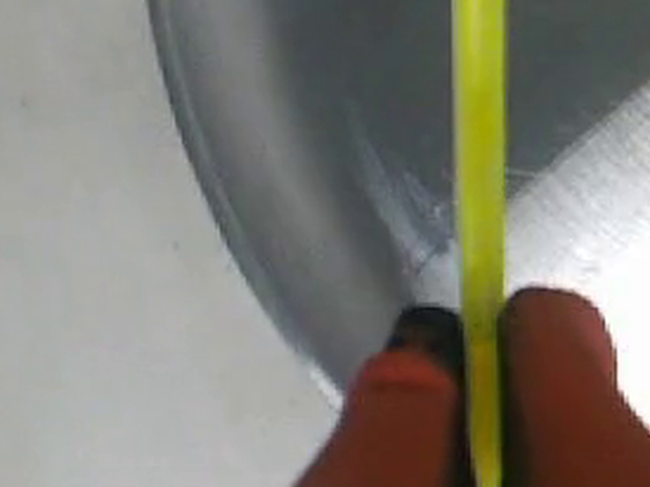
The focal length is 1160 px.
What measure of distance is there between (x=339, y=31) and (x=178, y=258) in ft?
0.196

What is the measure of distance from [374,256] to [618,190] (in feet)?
0.148

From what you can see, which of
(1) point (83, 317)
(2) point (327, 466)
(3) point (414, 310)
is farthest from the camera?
(1) point (83, 317)

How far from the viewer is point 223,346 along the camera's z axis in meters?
0.236

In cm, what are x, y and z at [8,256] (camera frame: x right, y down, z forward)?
(-6.5, 0.2, 25.6)

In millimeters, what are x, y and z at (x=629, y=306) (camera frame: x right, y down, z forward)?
(53, 11, 204)

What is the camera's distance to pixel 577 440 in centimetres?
8.8

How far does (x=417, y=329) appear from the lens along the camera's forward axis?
10.8cm

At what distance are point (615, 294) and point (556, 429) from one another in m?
0.119

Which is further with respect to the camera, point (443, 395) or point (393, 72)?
point (393, 72)

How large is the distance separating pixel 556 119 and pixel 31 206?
0.113 m

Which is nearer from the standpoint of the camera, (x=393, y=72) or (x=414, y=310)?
(x=414, y=310)

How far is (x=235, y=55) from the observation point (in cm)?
21.7

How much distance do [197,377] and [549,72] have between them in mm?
93

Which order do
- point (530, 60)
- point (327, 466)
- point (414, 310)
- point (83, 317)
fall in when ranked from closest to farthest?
point (327, 466) → point (414, 310) → point (530, 60) → point (83, 317)

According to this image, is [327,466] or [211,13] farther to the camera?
[211,13]

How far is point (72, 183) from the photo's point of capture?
24.8 cm

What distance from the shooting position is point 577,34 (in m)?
0.199

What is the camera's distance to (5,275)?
0.844 feet

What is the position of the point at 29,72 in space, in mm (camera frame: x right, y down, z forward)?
(-61, -36, 249)

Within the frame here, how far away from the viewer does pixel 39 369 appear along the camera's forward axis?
0.843 feet

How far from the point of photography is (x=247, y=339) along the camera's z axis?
0.233 m

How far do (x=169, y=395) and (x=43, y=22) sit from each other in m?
0.080
